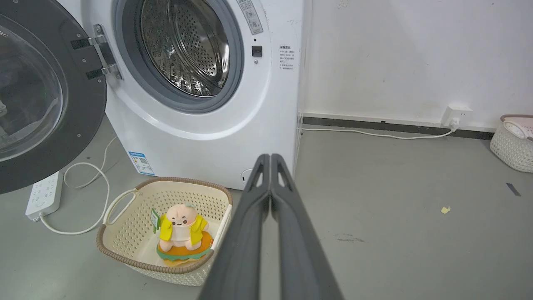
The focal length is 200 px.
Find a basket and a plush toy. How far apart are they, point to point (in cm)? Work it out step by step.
Basket: at (126, 238), depth: about 53.4 cm
Plush toy: at (184, 224), depth: about 49.7 cm
Gap in the image plane: about 18.1 cm
Depth gap = 53.4 - 49.7 = 3.7 cm
Straight-line distance = sqrt(gap in the image plane^2 + depth gap^2) = sqrt(18.1^2 + 3.7^2) = 18.5 cm
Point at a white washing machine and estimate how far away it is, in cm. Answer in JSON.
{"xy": [188, 66], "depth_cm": 85.5}
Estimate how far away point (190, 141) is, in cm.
62.1
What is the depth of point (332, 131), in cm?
104.0
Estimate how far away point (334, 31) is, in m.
0.82
